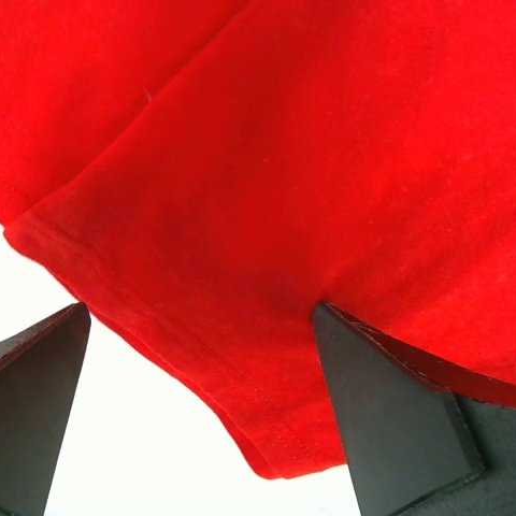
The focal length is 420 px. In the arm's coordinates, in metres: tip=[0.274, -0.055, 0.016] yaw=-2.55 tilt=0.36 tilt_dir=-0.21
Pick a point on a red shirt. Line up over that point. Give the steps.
Red shirt: at (289, 161)
Spot straight below the gripper: (201, 313)
Gap right in the image ~ 0.025 m
Gap up in the image ~ 0.057 m
Image right, in the arm's axes = (cos(yaw), sin(yaw)) = (cos(-2.55), sin(-2.55)) = (-0.830, -0.558)
Image up, in the arm's axes = (-sin(yaw), cos(yaw)) = (0.558, -0.830)
Move = gap right * image right + gap up * image up = 0.025 * (-0.830, -0.558) + 0.057 * (0.558, -0.830) = (0.011, -0.061) m
Goal = tip + move = (0.274, -0.055) + (0.011, -0.061) = (0.285, -0.116) m
Length of the move = sqrt(0.011**2 + (-0.061)**2) = 0.062 m
Lined up to begin with (within 0.02 m)? 0.062 >= 0.02, so no
